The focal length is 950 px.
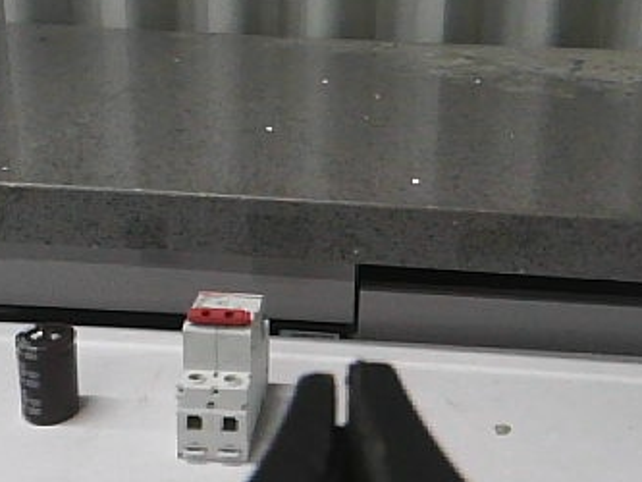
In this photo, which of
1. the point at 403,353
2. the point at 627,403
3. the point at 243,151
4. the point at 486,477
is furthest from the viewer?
the point at 243,151

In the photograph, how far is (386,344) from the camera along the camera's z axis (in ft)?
1.973

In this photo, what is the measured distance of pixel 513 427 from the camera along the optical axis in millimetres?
517

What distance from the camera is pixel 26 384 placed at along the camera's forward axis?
1.655ft

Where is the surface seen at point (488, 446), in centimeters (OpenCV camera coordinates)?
(8.7, 10.6, 50.1)

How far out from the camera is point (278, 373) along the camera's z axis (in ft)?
1.853

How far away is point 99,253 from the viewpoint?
0.601 metres

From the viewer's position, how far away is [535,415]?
1.737 ft

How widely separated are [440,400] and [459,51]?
0.579 meters

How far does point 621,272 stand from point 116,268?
1.015 ft

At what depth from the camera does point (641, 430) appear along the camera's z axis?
0.517 m

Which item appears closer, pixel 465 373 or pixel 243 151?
pixel 465 373

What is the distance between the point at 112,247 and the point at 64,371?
0.331 feet

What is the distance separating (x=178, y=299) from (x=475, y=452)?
218 millimetres

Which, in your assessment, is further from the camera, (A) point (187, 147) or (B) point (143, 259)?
(A) point (187, 147)

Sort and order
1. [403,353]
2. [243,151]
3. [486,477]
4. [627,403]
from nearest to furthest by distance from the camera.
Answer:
[486,477]
[627,403]
[403,353]
[243,151]

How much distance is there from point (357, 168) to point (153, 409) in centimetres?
20.7

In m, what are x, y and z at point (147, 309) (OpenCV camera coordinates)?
(-0.111, 0.044, 0.616)

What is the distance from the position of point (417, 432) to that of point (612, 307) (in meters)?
0.516

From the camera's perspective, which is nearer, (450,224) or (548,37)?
(450,224)

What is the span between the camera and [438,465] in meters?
0.091

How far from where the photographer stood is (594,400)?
0.546 metres

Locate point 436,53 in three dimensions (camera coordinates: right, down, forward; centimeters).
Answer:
(12.5, -20.4, 101.6)
